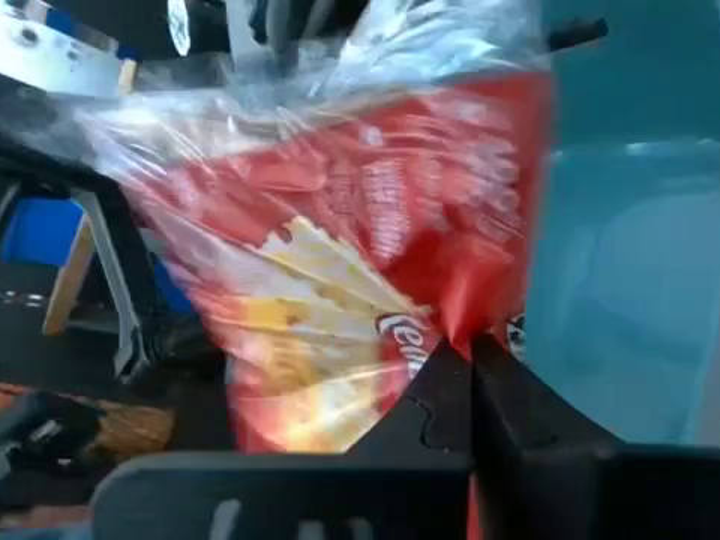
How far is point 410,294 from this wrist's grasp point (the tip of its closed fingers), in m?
0.017

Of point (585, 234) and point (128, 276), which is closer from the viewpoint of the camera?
point (585, 234)

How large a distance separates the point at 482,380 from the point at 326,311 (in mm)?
53

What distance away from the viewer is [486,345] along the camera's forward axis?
94mm

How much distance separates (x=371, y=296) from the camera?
0.117m

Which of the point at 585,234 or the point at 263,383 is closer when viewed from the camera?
the point at 263,383

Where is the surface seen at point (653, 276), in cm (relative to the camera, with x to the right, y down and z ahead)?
(15.5, 0.4, 24.1)

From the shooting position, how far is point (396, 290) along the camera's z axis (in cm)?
11.3

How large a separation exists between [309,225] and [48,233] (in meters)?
1.965

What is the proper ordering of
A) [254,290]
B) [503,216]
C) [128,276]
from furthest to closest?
[128,276] → [254,290] → [503,216]

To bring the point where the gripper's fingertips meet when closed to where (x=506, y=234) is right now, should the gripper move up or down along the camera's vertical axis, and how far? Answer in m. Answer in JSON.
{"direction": "up", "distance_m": 0.027}

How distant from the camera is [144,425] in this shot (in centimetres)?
197.6

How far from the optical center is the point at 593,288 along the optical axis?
0.886 ft

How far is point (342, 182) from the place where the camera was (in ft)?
0.387

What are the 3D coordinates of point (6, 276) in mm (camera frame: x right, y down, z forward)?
(-1369, 27, 2026)

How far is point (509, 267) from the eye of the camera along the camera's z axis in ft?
0.335

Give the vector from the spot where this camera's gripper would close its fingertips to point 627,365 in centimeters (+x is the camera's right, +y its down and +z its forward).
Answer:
(11.8, 3.1, 13.2)

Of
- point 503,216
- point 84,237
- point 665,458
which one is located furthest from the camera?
point 84,237

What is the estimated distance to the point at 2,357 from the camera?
1880 mm

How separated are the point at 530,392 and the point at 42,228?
79.87 inches

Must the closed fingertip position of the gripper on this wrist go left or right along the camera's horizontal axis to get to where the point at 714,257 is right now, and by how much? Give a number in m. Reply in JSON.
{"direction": "right", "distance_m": 0.150}

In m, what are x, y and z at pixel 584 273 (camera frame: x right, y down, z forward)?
(0.134, 0.002, 0.277)

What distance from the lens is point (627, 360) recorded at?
0.241 metres

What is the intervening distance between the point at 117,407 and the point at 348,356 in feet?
6.910

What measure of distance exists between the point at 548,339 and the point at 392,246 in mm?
211

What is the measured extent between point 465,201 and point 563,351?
20.7 centimetres

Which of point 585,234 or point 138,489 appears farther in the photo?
point 585,234
